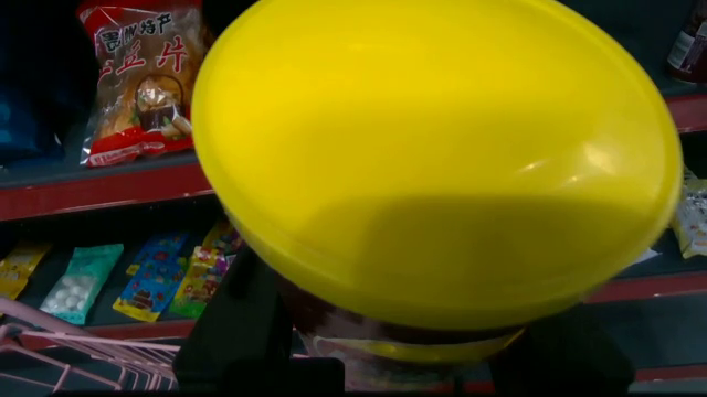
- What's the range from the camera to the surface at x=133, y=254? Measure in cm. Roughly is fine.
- approximately 91 centimeters
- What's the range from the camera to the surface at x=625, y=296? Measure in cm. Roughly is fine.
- approximately 69 centimeters
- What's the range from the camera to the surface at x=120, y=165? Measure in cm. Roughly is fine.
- approximately 45 centimeters
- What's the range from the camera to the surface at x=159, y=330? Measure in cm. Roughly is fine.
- approximately 77 centimeters
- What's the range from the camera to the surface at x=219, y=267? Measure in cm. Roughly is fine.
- approximately 81 centimeters
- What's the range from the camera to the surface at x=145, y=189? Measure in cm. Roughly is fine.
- approximately 45 centimeters
